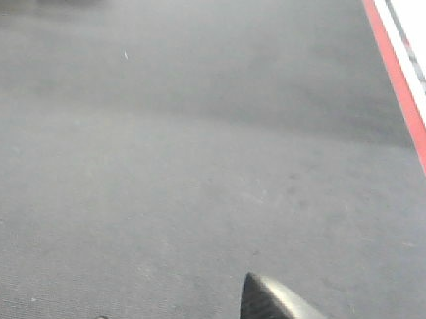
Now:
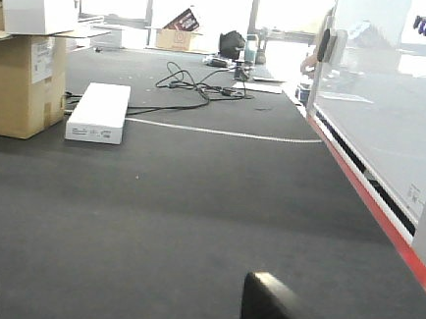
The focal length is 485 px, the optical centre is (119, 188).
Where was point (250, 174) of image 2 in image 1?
[261, 38]
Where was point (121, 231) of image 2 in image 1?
[104, 151]
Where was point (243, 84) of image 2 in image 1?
out of view
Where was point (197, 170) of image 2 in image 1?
[198, 37]
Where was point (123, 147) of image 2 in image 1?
[109, 3]
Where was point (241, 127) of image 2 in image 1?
out of view
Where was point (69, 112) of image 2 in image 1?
out of view
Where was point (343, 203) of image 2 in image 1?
[365, 82]
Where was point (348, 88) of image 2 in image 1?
out of view
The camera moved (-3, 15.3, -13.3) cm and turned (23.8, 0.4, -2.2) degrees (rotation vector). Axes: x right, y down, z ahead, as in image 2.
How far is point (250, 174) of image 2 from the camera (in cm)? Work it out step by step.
Match in image 1: (261, 38)
Lens distortion: small
Without the rotation = (261, 38) rotated by (-23.8, -0.4, 2.2) degrees = (254, 250)
Disparity in y = 250 − 174 = 76 px
Pixels from centre = 250 − 188 = 62 px
Depth = (focal length × move down − pixels from centre × move ahead) ÷ disparity = (485 × 15.3 − 62 × (-13.3)) ÷ 76 = (7420.5 − (-824.6)) ÷ 76 = 8245.1 ÷ 76 = 108.5 cm
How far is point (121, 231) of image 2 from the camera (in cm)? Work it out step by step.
Match in image 1: (104, 151)
Lens distortion: small
Without the rotation = (104, 151) rotated by (-23.8, -0.4, 2.2) degrees = (97, 358)
Disparity in y = 358 − 231 = 127 px
Pixels from centre = 358 − 188 = 170 px
Depth = (focal length × move down − pixels from centre × move ahead) ÷ disparity = (485 × 15.3 − 170 × (-13.3)) ÷ 127 = (7420.5 − (-2261)) ÷ 127 = 9681.5 ÷ 127 = 76.2 cm
